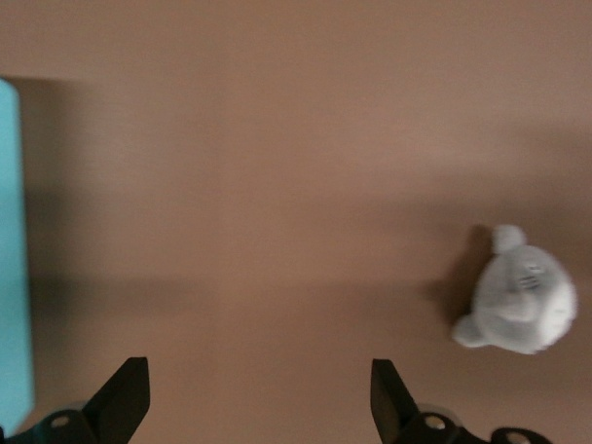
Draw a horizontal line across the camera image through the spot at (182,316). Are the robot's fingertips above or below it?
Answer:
In the camera image, the robot's fingertips are below the spot at (182,316).
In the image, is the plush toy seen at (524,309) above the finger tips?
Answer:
Yes.
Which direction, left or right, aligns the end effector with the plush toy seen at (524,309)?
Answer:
Looks like right.
